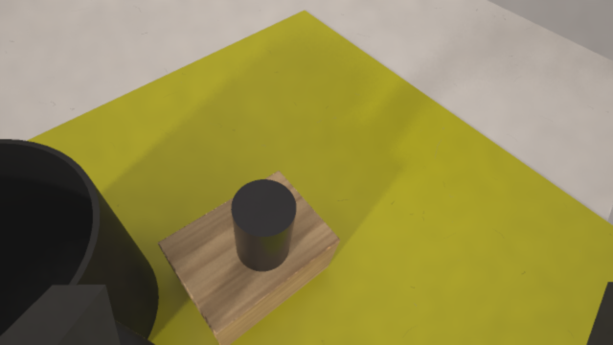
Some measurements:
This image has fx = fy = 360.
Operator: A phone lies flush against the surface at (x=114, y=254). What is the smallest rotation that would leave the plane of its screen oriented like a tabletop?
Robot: approximately 90 degrees
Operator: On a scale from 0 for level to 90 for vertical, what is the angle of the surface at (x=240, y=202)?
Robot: approximately 0 degrees
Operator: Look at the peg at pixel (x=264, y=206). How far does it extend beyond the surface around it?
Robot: approximately 3.7 centimetres
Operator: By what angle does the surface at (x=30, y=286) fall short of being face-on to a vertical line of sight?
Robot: approximately 0 degrees
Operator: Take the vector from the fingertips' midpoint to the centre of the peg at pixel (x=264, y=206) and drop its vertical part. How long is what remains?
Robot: approximately 5.2 centimetres
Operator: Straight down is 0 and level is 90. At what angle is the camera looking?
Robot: approximately 34 degrees
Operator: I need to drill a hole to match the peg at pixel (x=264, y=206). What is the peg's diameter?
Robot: approximately 2.4 centimetres
